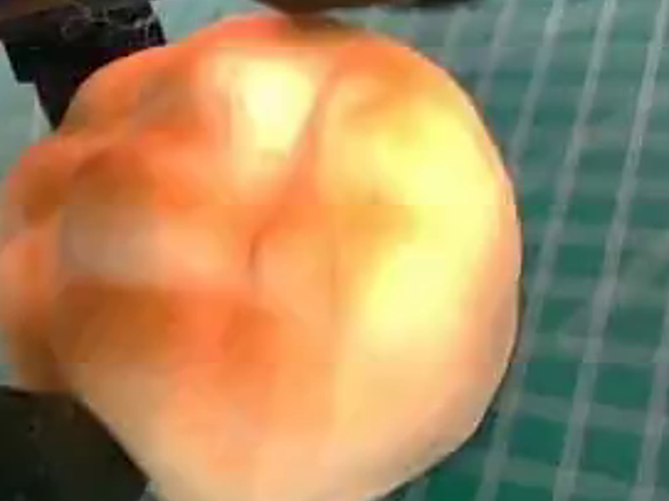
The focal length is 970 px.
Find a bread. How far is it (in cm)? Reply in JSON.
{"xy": [255, 255], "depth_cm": 11.3}
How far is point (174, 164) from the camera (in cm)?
11.6
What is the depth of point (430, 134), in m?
0.117
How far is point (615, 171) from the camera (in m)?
0.155
